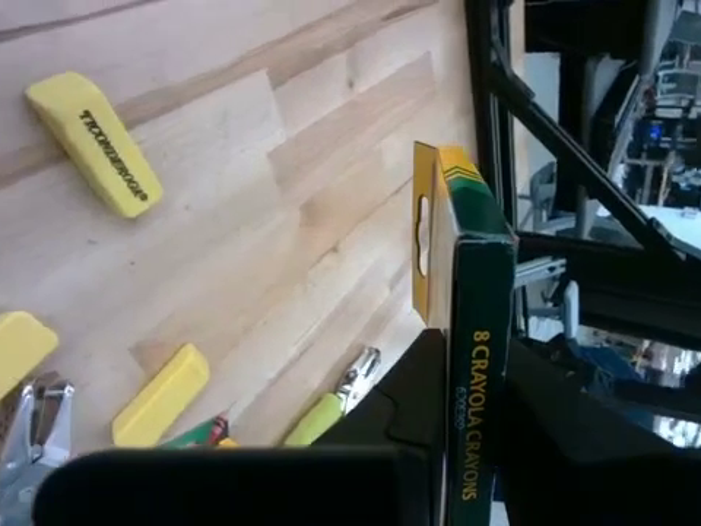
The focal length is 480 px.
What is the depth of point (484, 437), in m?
0.082
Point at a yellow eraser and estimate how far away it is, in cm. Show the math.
Location: (67, 100)
Edge pixels: (72, 160), (122, 122)
Size in pixels = √((122 - 72)² + (160 - 122)²) = 63 px
Real size ≈ 2.4 cm
Distance from the camera = focal length · real size / size in pixels = 480 · 2.4 / 63 = 18.3 cm
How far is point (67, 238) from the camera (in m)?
0.195
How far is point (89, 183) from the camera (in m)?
0.196
